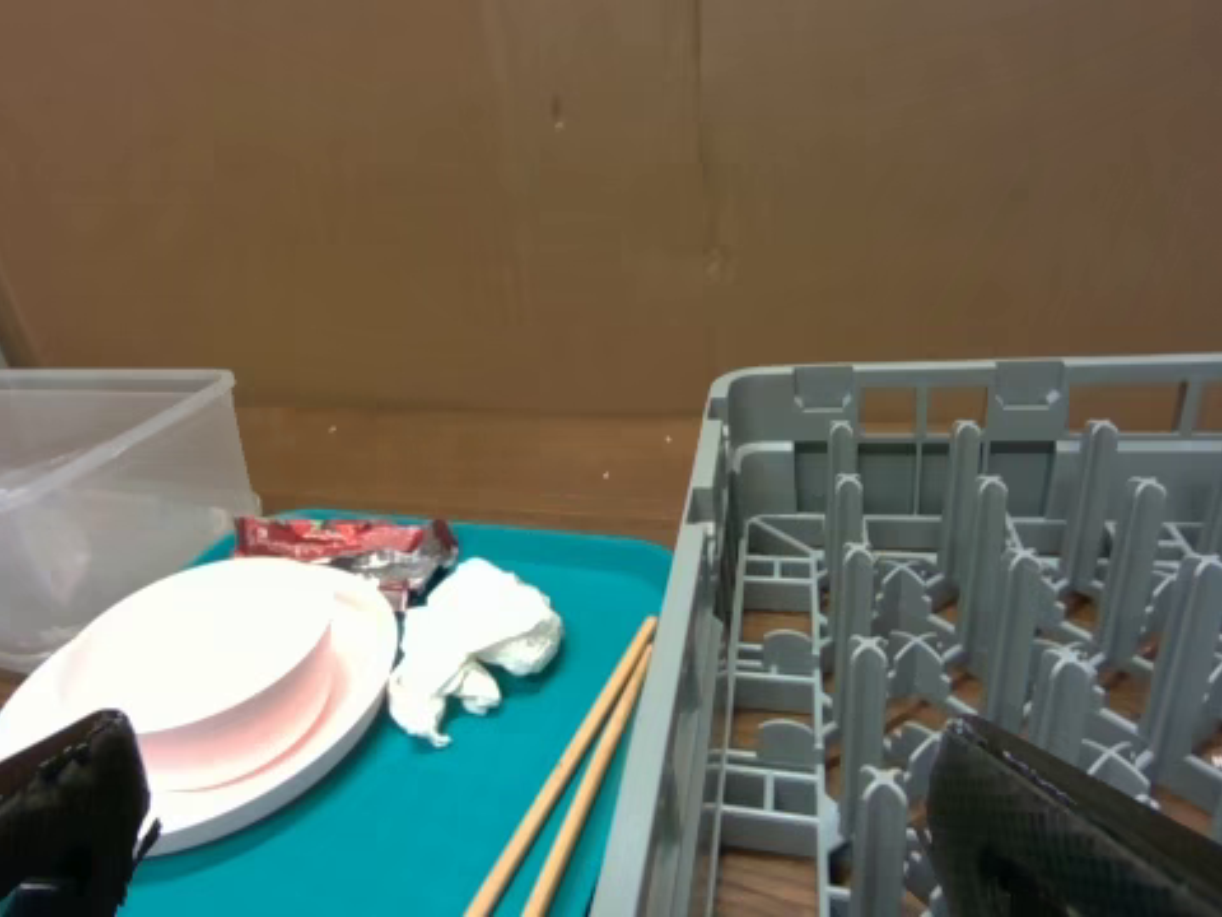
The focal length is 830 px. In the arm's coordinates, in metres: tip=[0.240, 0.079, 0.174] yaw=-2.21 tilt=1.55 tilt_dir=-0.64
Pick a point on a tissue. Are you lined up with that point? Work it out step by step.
Tissue: at (477, 645)
Where the gripper would land if lowered vertically: below the image
Offset right in the image ≈ -0.044 m
Offset up in the image ≈ 0.220 m
Image right, in the arm's axes = (cos(yaw), sin(yaw)) = (cos(-2.21), sin(-2.21)) = (-0.597, -0.803)
Image up, in the arm's axes = (-sin(yaw), cos(yaw)) = (0.803, -0.597)
Move = offset right × image right + offset up × image up = -0.044 × (-0.597, -0.803) + 0.220 × (0.803, -0.597) = (0.203, -0.096) m
Goal = tip + move = (0.240, 0.079) + (0.203, -0.096) = (0.443, -0.017) m
Distance to move = √(0.203² + (-0.096)²) = 0.225 m
Lined up (within 0.02 m)? 0.225 ≥ 0.02, so no
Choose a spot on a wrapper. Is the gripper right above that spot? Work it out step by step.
Wrapper: at (339, 541)
Where the gripper would land if lowered vertically: below the image
Offset right in the image ≈ -0.133 m
Offset up in the image ≈ 0.337 m
Image right, in the arm's axes = (cos(yaw), sin(yaw)) = (cos(-2.21), sin(-2.21)) = (-0.597, -0.803)
Image up, in the arm's axes = (-sin(yaw), cos(yaw)) = (0.803, -0.597)
Move = offset right × image right + offset up × image up = -0.133 × (-0.597, -0.803) + 0.337 × (0.803, -0.597) = (0.350, -0.094) m
Goal = tip + move = (0.240, 0.079) + (0.350, -0.094) = (0.590, -0.015) m
Distance to move = √(0.350² + (-0.094)²) = 0.362 m
Lined up (within 0.02 m)? 0.362 ≥ 0.02, so no
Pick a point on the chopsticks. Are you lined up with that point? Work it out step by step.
Chopsticks: at (568, 770)
Where the gripper would land if lowered vertically: below the image
Offset right in the image ≈ -0.008 m
Offset up in the image ≈ 0.171 m
Image right, in the arm's axes = (cos(yaw), sin(yaw)) = (cos(-2.21), sin(-2.21)) = (-0.597, -0.803)
Image up, in the arm's axes = (-sin(yaw), cos(yaw)) = (0.803, -0.597)
Move = offset right × image right + offset up × image up = -0.008 × (-0.597, -0.803) + 0.171 × (0.803, -0.597) = (0.142, -0.096) m
Goal = tip + move = (0.240, 0.079) + (0.142, -0.096) = (0.382, -0.017) m
Distance to move = √(0.142² + (-0.096)²) = 0.171 m
Lined up (within 0.02 m)? 0.171 ≥ 0.02, so no
